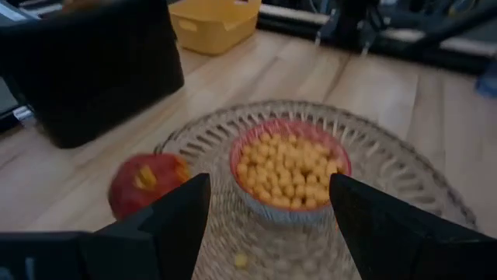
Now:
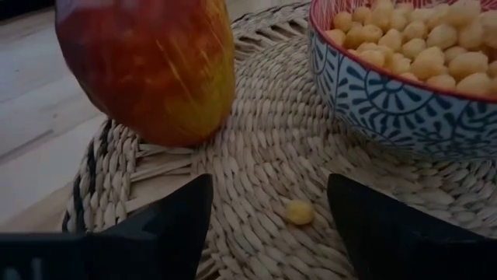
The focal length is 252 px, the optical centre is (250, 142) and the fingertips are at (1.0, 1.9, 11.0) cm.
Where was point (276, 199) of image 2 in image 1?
[229, 255]
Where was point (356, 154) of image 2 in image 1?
[264, 221]
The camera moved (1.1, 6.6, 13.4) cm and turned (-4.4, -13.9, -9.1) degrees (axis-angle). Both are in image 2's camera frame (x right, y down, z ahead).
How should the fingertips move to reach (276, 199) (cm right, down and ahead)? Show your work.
Match in image 1: (229, 255)
Lens distortion: small
With the camera's turn undone = (229, 255) rotated by (4.4, 13.9, 9.1) degrees = (274, 233)
Parallax in y = 233 - 199 = 34 px
Pixels from centre = 233 - 142 = 91 px
Depth = (focal length · move down - pixels from centre · move ahead) / parallax = (252 · 6.6 - 91 · 13.4) / 34 = (1663.2 - 1219.4) / 34 = 443.8 / 34 = 13.1 cm
Right of the camera = (x - centre x) · depth / focal length = (276 - 250) · 13.1 / 252 = 1.4 cm
Down from the camera = (y - centre y) · depth / focal length = (199 - 142) · 13.1 / 252 = 3.0 cm
From the fingertips = (right, down, depth) - fingertips = (1.4, 3.0, 13.1) - (1.0, 1.9, 11.0) = (0.4, 1.1, 2.1) cm
Between the fingers? maybe
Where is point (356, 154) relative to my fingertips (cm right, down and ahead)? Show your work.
Match in image 1: (264, 221)
Lens distortion: small
With the camera's turn undone = (264, 221) rotated by (4.4, 13.9, 9.1) degrees = (315, 209)
Parallax in y = 209 - 154 = 55 px
Pixels from centre = 209 - 142 = 67 px
Depth = (focal length · move down - pixels from centre · move ahead) / parallax = (252 · 6.6 - 67 · 13.4) / 55 = (1663.2 - 897.8) / 55 = 765.4 / 55 = 13.9 cm
Right of the camera = (x - centre x) · depth / focal length = (356 - 250) · 13.9 / 252 = 5.8 cm
Down from the camera = (y - centre y) · depth / focal length = (154 - 142) · 13.9 / 252 = 0.7 cm
From the fingertips = (right, down, depth) - fingertips = (5.8, 0.7, 13.9) - (1.0, 1.9, 11.0) = (4.8, -1.2, 2.9) cm
Between the fingers? no
